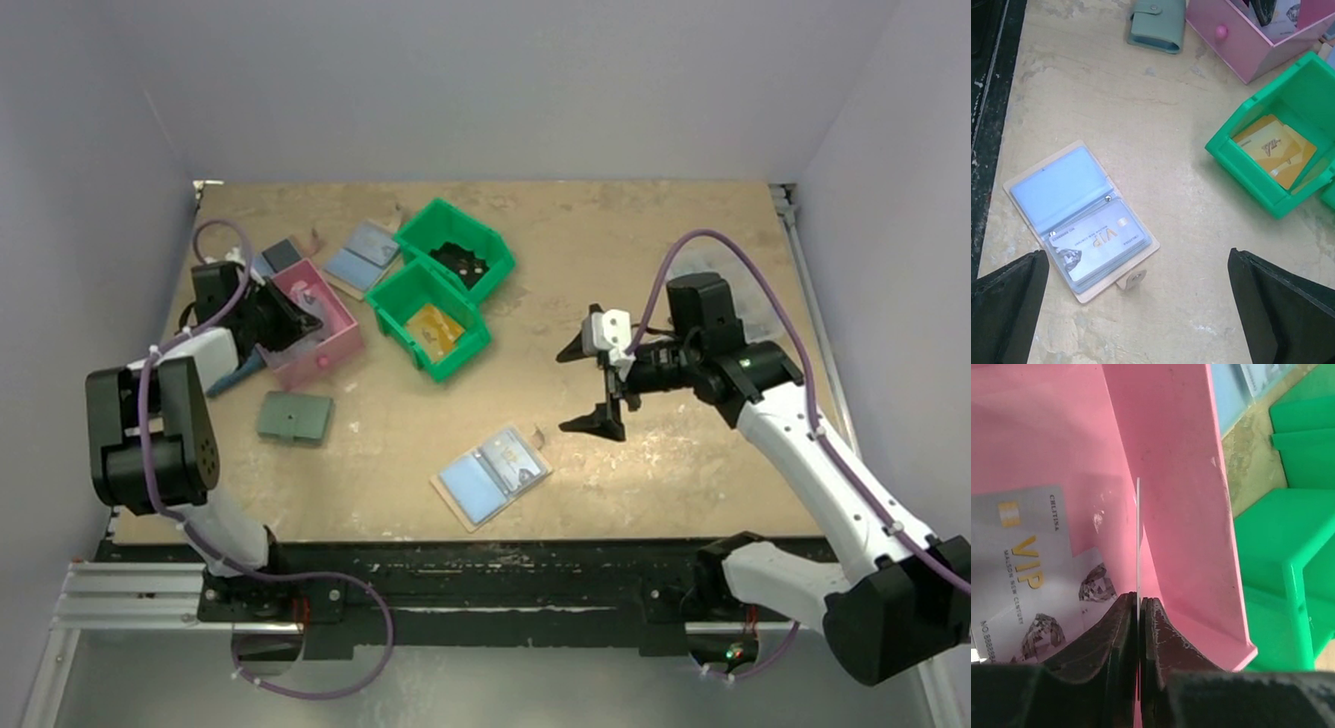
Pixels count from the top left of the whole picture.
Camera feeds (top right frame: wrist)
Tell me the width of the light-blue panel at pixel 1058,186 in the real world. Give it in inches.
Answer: About 2.5 in
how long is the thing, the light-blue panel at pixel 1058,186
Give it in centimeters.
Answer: About 9.5 cm
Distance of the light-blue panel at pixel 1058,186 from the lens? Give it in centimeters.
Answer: About 36.4 cm
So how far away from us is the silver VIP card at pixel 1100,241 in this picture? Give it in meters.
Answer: About 0.343 m
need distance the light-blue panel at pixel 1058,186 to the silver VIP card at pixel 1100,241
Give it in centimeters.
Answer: About 7.8 cm
